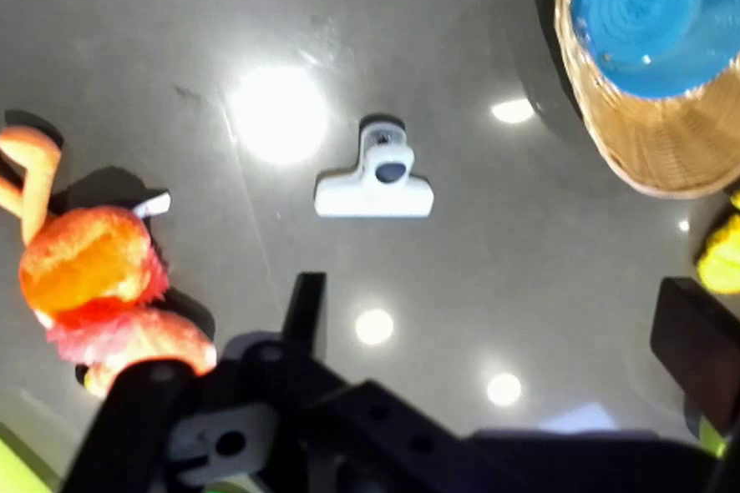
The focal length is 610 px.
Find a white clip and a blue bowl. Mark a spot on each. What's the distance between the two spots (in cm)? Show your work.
White clip: at (374, 190), depth: about 43.7 cm
Blue bowl: at (649, 9), depth: about 43.0 cm
Offset in the image plane: about 23.1 cm
Depth offset = 43.7 - 43.0 = 0.7 cm
Distance = sqrt(offset in the image plane^2 + depth offset^2) = sqrt(23.1^2 + 0.7^2) = 23.1 cm
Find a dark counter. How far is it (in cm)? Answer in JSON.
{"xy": [482, 252], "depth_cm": 50.7}
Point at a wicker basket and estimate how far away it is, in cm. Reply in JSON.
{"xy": [689, 151], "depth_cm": 46.0}
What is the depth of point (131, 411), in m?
0.097
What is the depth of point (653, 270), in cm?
55.3
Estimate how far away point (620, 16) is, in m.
0.430
